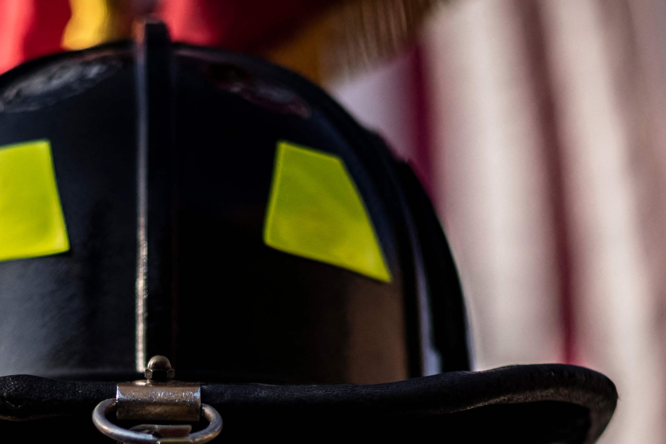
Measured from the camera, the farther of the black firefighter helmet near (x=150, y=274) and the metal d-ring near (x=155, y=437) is the black firefighter helmet.
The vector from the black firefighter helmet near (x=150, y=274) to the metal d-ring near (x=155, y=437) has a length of eleven centimetres.
